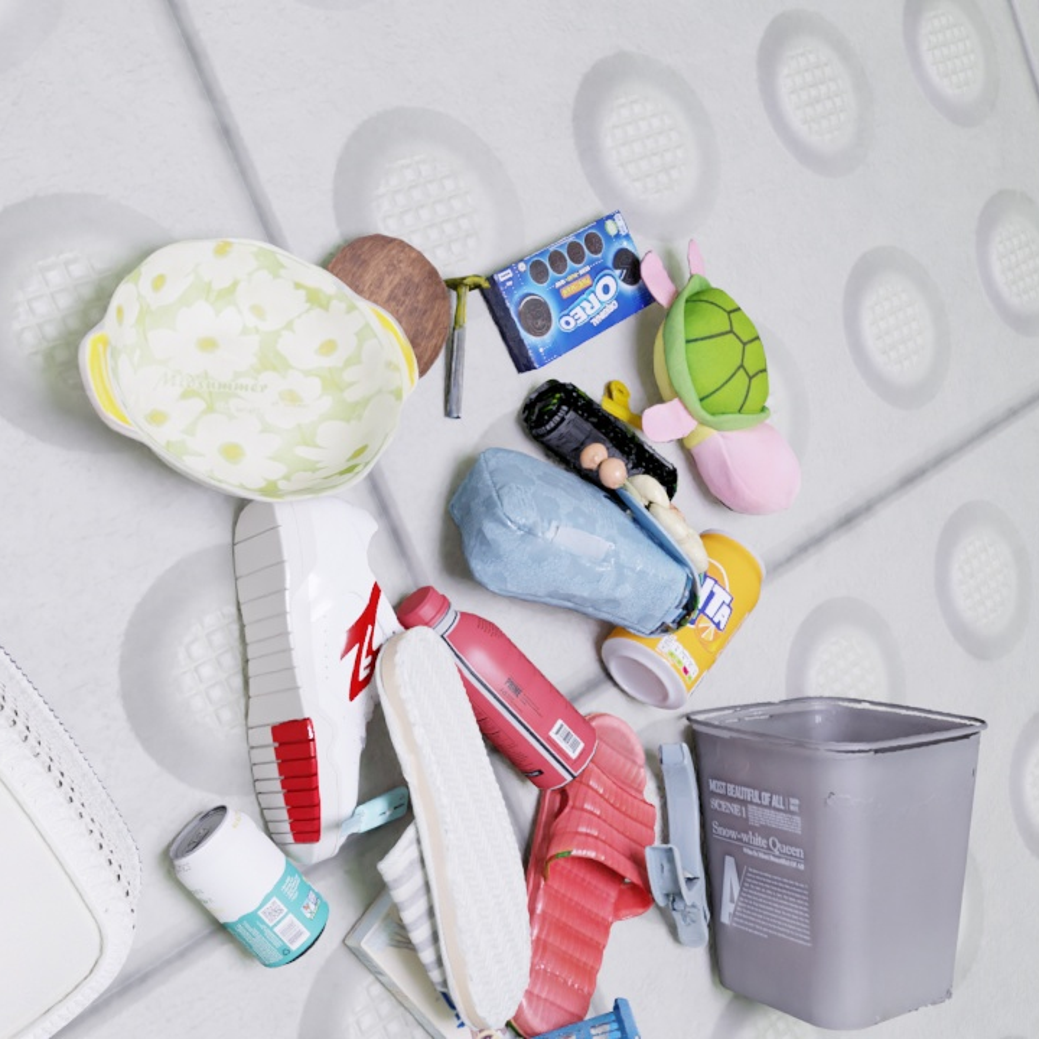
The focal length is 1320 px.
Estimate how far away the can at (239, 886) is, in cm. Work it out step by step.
Edge pixels: (188, 822), (309, 949)
Physical size ~ 11.0 cm
Size in pixels = sqrt((309 - 188)**2 + (949 - 822)**2) = 175 px
Distance from the camera = focal length * physical size / size in pixels = 1320 * 11.0 / 175 = 83.0 cm
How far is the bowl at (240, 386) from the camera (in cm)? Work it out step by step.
Edge pixels: (78, 350), (439, 347)
Physical size ~ 23.1 cm
Size in pixels = sqrt((439 - 78)**2 + (350 - 347)**2) = 361 px
Distance from the camera = focal length * physical size / size in pixels = 1320 * 23.1 / 361 = 84.5 cm
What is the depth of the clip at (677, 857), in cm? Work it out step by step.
Edge pixels: (668, 742), (685, 946)
Physical size ~ 16.1 cm
Size in pixels = sqrt((685 - 668)**2 + (946 - 742)**2) = 205 px
Distance from the camera = focal length * physical size / size in pixels = 1320 * 16.1 / 205 = 103.7 cm
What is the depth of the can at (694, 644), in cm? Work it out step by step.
Edge pixels: (737, 541), (627, 695)
Physical size ~ 15.2 cm
Size in pixels = sqrt((737 - 627)**2 + (695 - 541)**2) = 189 px
Distance from the camera = focal length * physical size / size in pixels = 1320 * 15.2 / 189 = 106.2 cm
